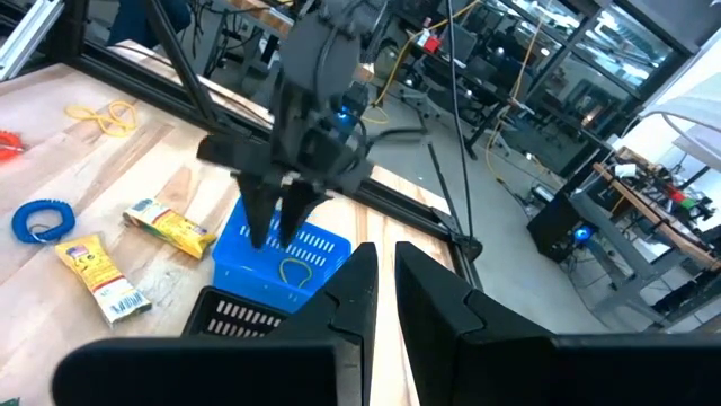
Q1. In the camera image, which side of the hand is the slotted blue plastic tray at pixel x=246, y=275 on: right or left?
A1. Left.

Q2. which way from the jaws is the yellow crayon packet at pixel x=121, y=300 in the image, right or left?
A2. Left.

Q3. Would a 0.4 m advance of the gripper leave its fingertips short of the spot where they're even with the slotted blue plastic tray at pixel x=246, y=275? Answer yes or no.
A3. No.

